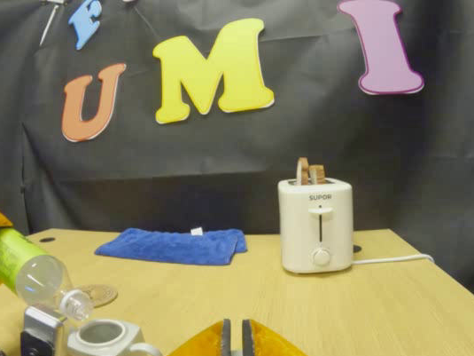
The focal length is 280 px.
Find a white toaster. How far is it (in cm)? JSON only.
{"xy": [314, 206], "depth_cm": 42.2}
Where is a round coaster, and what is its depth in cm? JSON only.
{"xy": [101, 292], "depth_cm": 38.4}
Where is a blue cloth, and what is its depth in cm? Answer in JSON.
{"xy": [212, 248], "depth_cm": 59.7}
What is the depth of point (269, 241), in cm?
65.9
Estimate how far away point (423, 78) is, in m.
0.475
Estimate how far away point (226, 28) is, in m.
0.654
